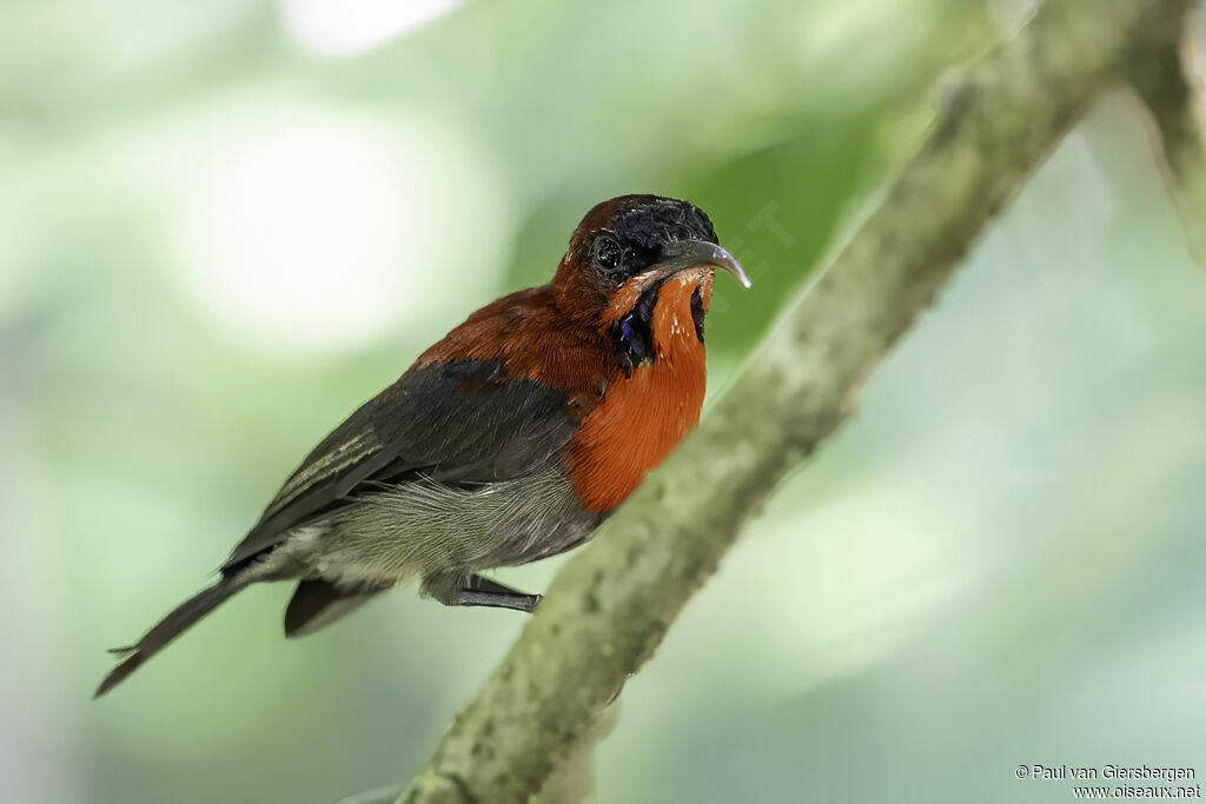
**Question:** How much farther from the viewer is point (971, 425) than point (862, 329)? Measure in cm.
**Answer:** 3.8 cm.

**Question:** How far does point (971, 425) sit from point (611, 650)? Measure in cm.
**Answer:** 5.7 cm.

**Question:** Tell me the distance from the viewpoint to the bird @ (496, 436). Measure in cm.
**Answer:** 20.9 cm.

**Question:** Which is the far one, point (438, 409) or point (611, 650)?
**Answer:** Point (438, 409).

